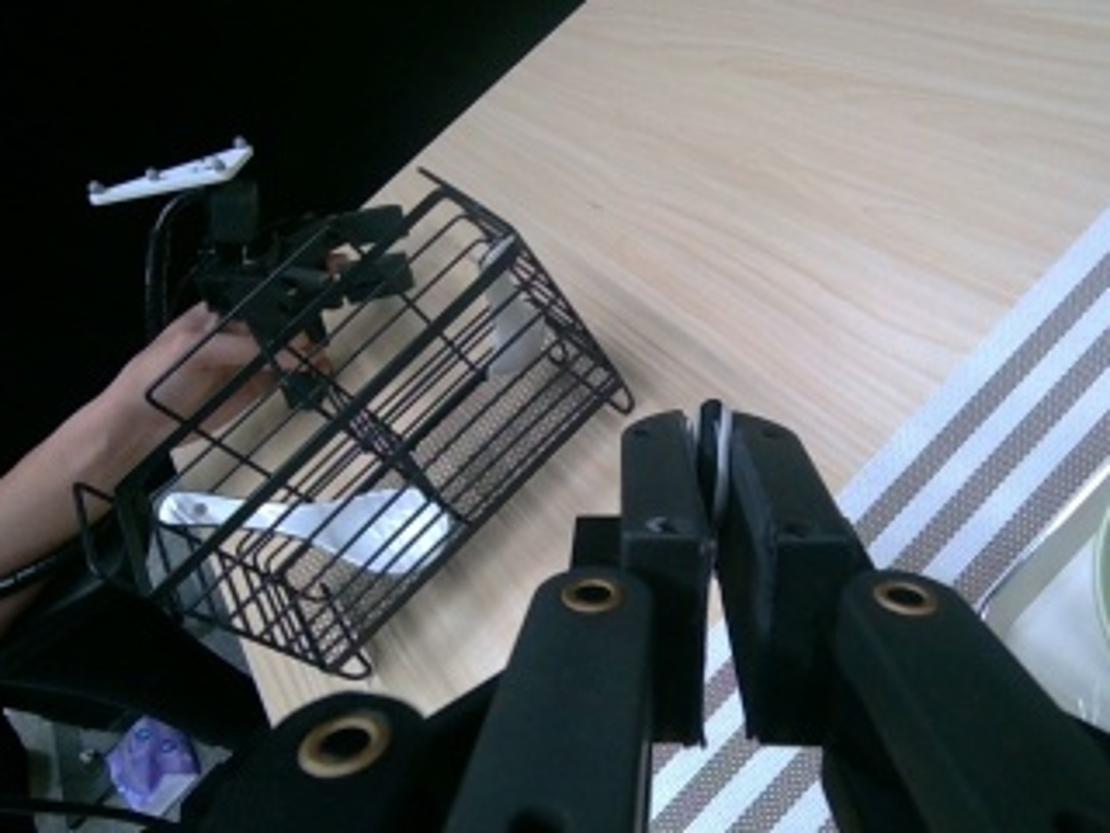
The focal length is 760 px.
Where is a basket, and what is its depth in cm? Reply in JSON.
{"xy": [293, 511], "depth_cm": 35.8}
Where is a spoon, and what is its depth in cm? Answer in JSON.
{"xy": [379, 529], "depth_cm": 35.9}
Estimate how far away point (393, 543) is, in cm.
36.0
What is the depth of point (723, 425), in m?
0.111
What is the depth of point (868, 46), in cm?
48.0
